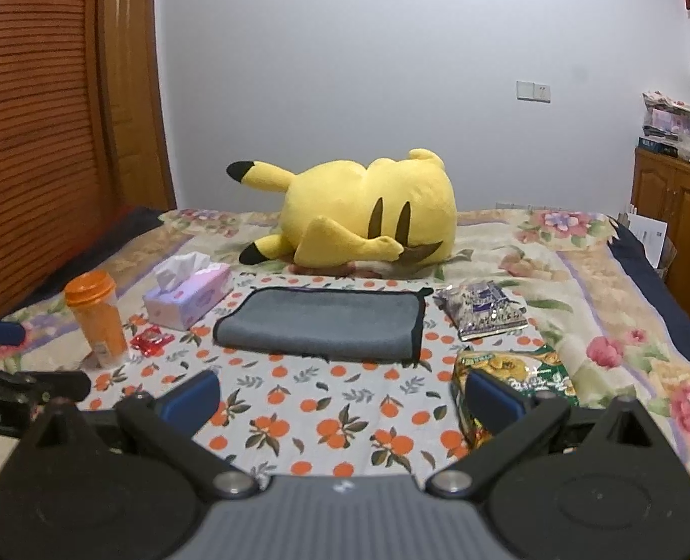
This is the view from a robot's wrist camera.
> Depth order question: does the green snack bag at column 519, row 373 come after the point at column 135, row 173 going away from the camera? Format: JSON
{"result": false}
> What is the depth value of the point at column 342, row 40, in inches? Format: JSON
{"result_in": 60.1}
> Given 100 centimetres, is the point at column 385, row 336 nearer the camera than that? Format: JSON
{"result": true}
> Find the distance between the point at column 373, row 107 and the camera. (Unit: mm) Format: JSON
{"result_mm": 1650}
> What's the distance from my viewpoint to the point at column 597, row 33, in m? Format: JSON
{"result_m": 1.189}
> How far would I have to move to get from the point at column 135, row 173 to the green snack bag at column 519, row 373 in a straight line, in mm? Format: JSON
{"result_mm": 1984}
